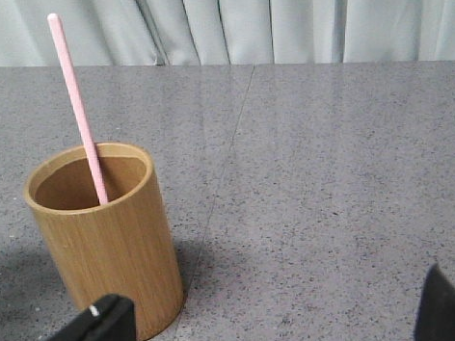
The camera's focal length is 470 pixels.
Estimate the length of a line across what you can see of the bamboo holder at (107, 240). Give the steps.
True size ≈ 15.1 cm
Opposite edges: (74, 147), (158, 333)
Apparent size = √((158 − 74)² + (333 − 147)²) = 204 px
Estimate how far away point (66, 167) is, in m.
0.336
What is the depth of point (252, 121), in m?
0.614
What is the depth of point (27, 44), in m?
0.782
